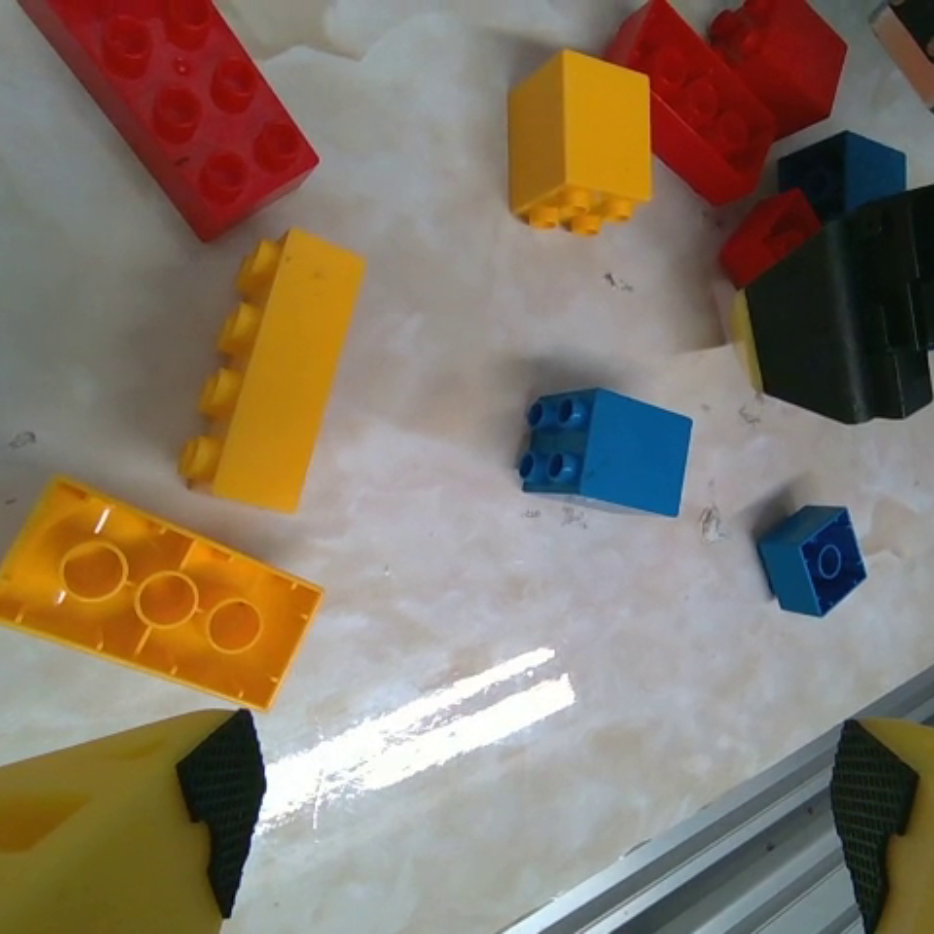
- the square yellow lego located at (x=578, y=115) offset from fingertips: 0.8 cm right; 6.8 cm up; 17.0 cm forward
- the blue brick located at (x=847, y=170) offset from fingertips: 11.1 cm right; 4.9 cm up; 23.4 cm forward
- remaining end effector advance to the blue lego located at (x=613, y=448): 13.5 cm
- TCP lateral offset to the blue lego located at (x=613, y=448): 1.9 cm right
